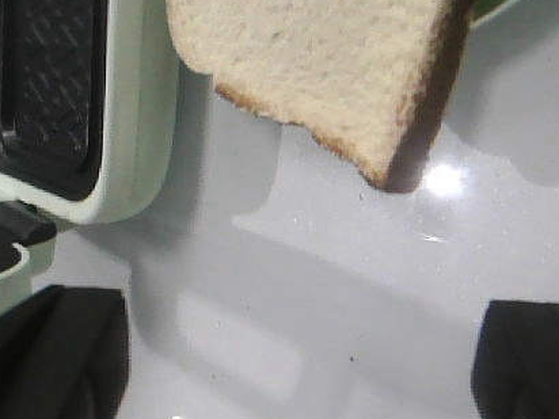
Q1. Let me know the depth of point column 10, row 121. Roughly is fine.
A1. 36 cm.

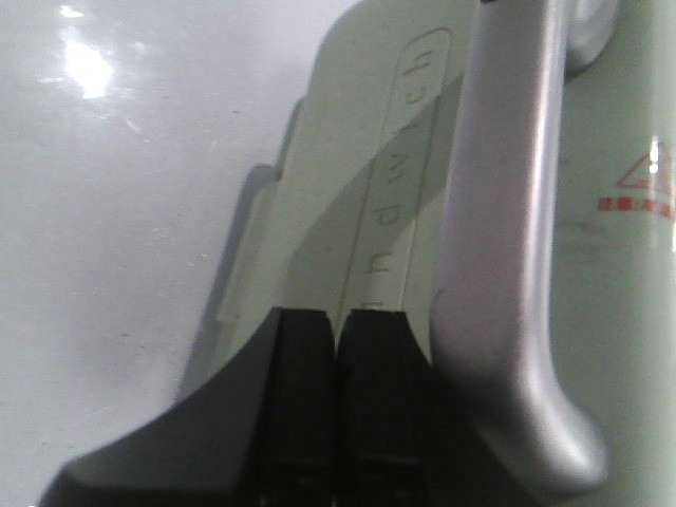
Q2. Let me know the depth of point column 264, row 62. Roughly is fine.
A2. 36 cm.

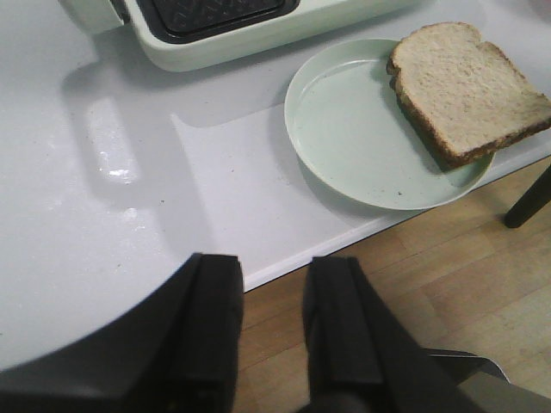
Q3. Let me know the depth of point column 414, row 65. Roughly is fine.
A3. 39 cm.

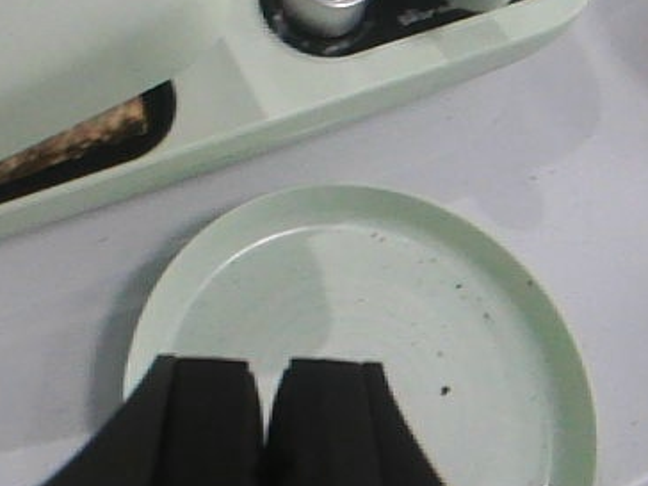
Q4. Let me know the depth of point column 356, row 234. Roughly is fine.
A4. 37 cm.

